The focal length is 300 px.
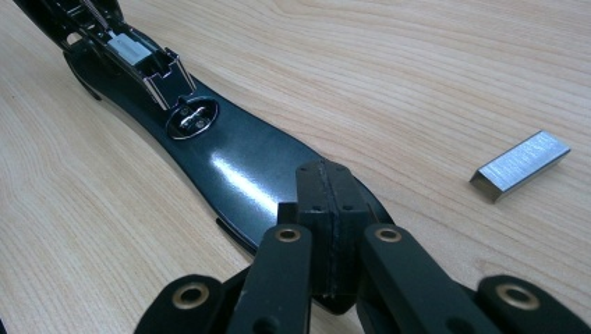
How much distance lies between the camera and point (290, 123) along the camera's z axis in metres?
0.159

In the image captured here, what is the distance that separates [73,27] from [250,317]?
190 millimetres

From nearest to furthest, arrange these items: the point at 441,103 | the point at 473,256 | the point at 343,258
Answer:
the point at 343,258
the point at 473,256
the point at 441,103

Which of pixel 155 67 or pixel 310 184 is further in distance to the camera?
pixel 155 67

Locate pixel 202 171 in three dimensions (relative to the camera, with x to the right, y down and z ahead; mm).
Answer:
(-41, 2, 134)

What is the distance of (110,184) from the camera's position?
0.506ft

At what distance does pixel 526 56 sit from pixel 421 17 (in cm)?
6.4

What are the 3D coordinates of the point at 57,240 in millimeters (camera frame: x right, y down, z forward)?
(-111, 34, 140)

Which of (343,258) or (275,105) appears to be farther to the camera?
(275,105)

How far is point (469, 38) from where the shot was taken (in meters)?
0.175

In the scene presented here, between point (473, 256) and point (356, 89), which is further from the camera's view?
point (356, 89)

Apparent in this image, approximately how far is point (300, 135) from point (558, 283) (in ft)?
0.376

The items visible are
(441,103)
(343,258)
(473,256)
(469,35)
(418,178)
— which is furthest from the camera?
(469,35)

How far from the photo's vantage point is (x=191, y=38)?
0.715 feet

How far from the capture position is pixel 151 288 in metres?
0.121

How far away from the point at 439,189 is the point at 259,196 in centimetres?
7.5

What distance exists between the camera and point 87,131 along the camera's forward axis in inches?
7.05

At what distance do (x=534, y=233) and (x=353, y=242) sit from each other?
0.275 ft

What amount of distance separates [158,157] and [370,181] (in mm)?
109

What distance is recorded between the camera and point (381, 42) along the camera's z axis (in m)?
0.184

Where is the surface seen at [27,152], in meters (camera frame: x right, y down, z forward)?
(-0.157, -0.008, 0.177)

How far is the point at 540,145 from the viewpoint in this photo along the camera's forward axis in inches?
4.71

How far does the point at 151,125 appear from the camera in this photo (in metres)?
0.150
